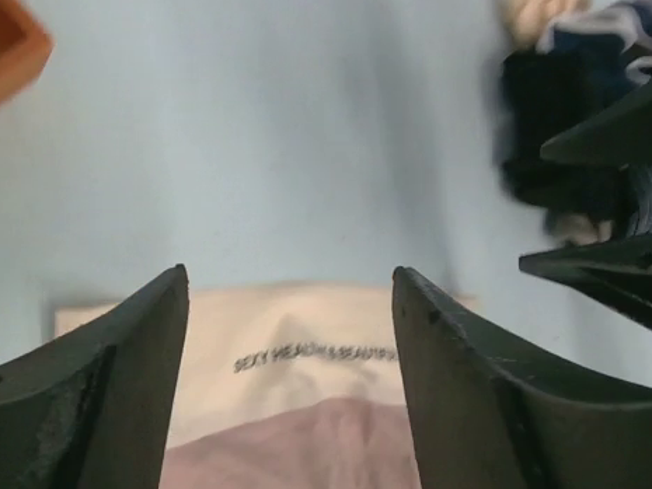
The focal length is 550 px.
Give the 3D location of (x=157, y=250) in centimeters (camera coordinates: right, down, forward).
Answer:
(-8.8, 0.3, 28.2)

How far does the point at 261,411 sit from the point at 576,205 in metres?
0.306

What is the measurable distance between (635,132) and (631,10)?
23.8cm

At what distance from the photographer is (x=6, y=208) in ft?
0.796

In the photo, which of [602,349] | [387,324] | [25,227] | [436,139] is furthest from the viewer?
[602,349]

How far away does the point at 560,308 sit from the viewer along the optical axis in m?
0.493

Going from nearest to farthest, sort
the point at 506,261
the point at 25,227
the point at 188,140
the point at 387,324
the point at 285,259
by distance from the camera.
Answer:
the point at 25,227 < the point at 188,140 < the point at 285,259 < the point at 387,324 < the point at 506,261

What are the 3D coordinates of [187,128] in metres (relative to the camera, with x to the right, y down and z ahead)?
(-0.077, -0.064, 0.296)

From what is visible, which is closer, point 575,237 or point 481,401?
point 481,401

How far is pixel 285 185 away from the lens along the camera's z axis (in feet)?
1.088

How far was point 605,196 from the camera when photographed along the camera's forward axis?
1.486 feet

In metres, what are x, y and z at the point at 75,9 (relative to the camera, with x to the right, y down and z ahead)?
(-0.128, -0.120, 0.265)

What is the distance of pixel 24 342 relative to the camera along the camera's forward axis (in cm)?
24.4

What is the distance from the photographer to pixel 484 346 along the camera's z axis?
0.308 ft

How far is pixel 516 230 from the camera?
0.464 metres

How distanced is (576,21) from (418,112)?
0.182 meters

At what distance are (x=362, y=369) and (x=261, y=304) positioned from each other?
0.281 ft

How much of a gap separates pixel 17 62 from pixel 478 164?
0.338 metres

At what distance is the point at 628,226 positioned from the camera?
0.469 metres

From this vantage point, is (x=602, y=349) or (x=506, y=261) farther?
(x=602, y=349)

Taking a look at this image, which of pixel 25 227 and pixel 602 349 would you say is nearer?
pixel 25 227

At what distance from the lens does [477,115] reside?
0.445 m

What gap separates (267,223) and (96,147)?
0.104m
